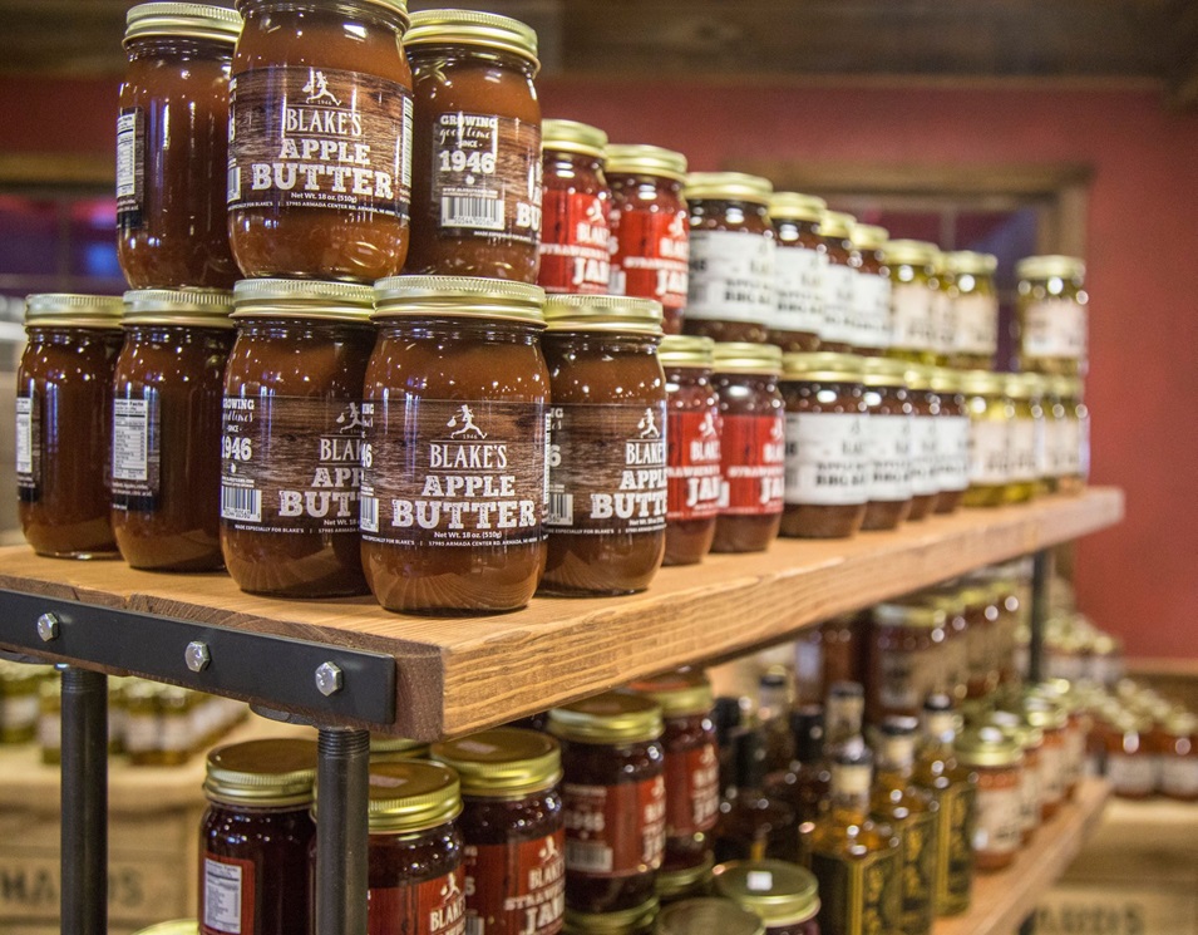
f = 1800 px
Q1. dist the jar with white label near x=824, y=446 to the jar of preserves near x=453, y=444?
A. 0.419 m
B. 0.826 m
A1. A. 0.419 m

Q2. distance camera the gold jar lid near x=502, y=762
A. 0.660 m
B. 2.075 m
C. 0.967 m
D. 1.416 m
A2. C. 0.967 m

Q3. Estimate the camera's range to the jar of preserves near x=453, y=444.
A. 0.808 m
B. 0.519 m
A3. A. 0.808 m

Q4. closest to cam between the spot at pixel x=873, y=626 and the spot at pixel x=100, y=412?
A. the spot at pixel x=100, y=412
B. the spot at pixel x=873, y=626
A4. A. the spot at pixel x=100, y=412

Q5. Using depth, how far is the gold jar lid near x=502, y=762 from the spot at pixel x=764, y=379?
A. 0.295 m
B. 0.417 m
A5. A. 0.295 m

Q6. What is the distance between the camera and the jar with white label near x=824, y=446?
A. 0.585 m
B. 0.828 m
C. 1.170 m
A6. C. 1.170 m

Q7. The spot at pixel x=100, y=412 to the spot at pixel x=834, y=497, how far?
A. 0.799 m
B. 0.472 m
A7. B. 0.472 m

